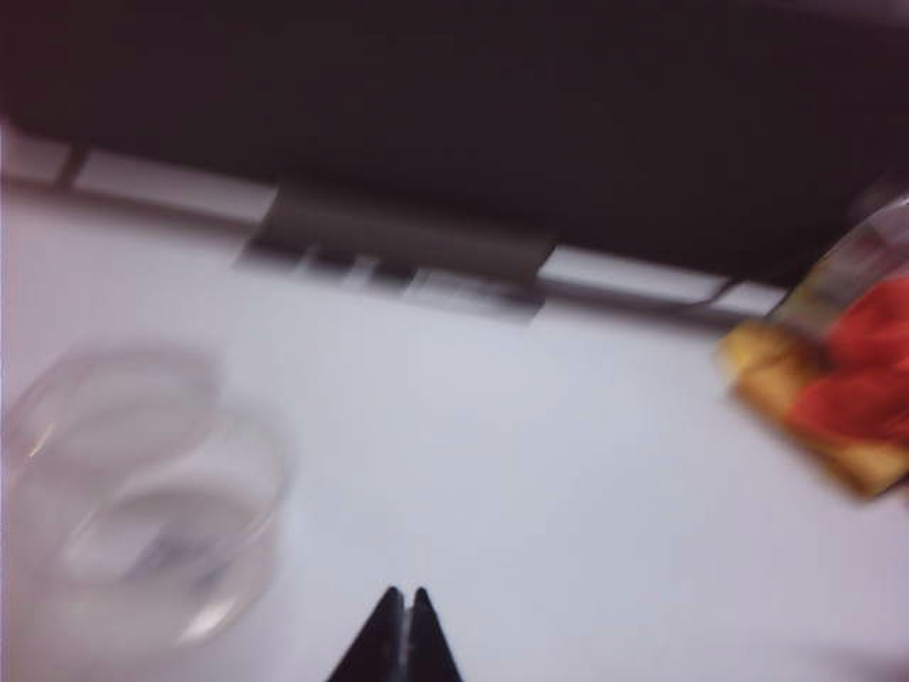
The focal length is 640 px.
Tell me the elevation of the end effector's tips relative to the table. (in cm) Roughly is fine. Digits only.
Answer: 29
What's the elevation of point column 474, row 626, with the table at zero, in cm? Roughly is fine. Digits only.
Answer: 0
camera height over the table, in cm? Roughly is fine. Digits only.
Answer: 38
